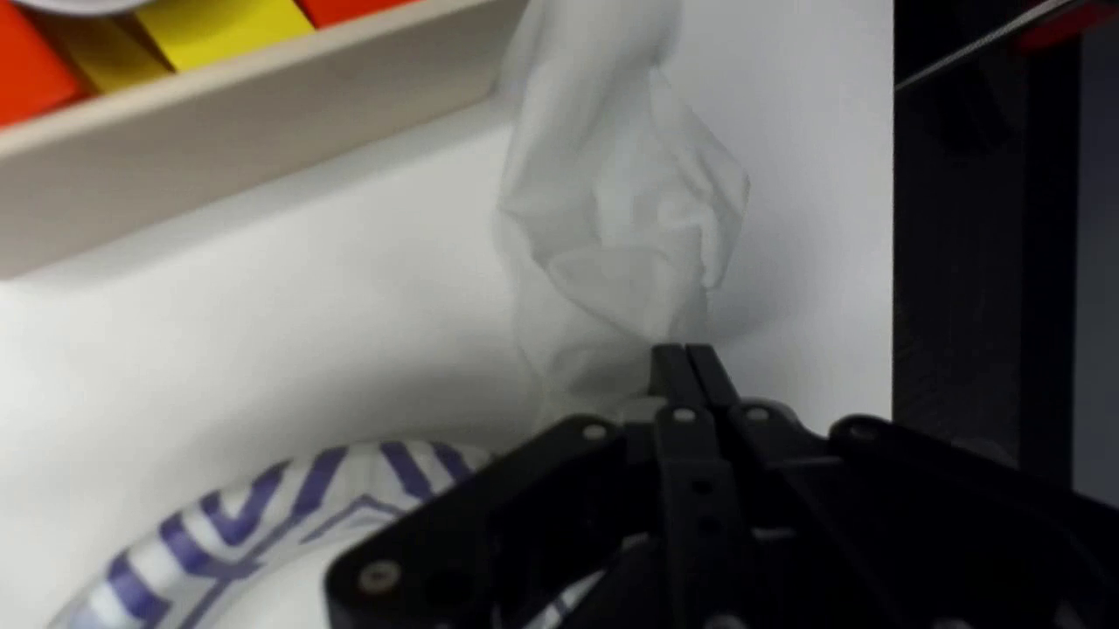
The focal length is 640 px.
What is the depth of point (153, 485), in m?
0.156
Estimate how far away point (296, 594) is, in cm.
16.1
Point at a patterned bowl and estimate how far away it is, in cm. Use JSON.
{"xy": [288, 507], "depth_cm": 13.9}
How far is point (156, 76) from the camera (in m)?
0.136
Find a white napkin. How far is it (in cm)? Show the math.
Pixel: (625, 201)
Opposite edges: (496, 214), (745, 214)
Size in the image = 745 - 496 = 249 px
Real size ~ 7.3 cm
Depth = focal length * real size / size in the image = 640 * 7.3 / 249 = 18.8 cm
